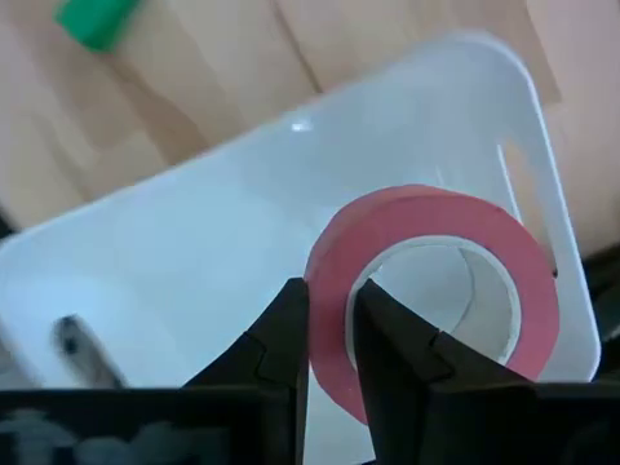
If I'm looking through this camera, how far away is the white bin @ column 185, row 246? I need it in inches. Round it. 9
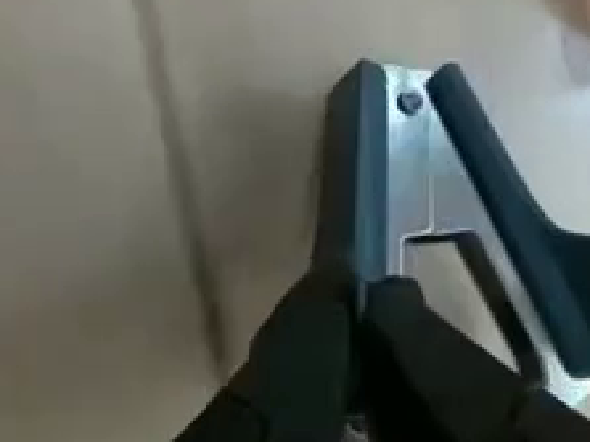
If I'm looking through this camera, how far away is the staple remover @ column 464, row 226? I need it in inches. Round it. 5
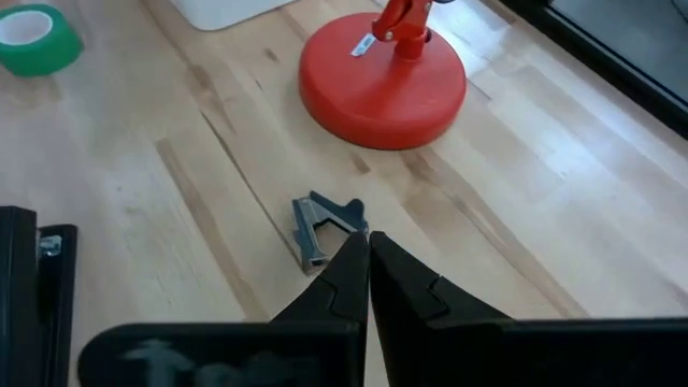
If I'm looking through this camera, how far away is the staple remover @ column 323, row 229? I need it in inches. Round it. 10
